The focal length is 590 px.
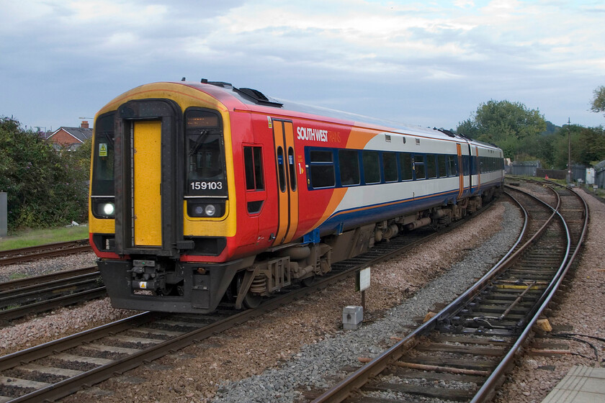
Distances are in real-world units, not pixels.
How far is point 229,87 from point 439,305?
4.80 metres

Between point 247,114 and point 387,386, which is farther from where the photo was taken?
point 247,114

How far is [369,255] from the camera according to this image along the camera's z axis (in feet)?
46.9

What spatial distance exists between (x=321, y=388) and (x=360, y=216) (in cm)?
597

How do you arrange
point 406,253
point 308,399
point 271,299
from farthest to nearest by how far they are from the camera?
point 406,253 > point 271,299 > point 308,399

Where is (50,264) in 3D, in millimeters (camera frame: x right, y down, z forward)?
(-5531, 1385, 13039)

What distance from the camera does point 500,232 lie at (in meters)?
19.3

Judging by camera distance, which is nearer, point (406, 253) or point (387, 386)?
point (387, 386)

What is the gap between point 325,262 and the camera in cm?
1072

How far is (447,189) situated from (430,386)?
43.4 ft

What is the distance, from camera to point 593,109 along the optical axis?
205ft

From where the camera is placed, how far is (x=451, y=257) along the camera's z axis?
577 inches

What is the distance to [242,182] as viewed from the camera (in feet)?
24.5

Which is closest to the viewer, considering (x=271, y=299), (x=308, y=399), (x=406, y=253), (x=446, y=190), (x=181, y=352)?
(x=308, y=399)

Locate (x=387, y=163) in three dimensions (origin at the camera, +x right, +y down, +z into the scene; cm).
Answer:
(186, -83, 1304)

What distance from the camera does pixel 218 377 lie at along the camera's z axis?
6262mm

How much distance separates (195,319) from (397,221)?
790cm

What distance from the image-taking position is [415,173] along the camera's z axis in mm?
15070

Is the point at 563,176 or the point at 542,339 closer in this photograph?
the point at 542,339

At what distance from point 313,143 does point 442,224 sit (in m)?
11.7

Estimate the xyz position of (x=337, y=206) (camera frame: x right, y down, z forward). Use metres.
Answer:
(0.62, 0.10, 10.46)

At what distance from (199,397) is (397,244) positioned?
36.7 feet

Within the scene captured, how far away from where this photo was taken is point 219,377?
20.5 feet
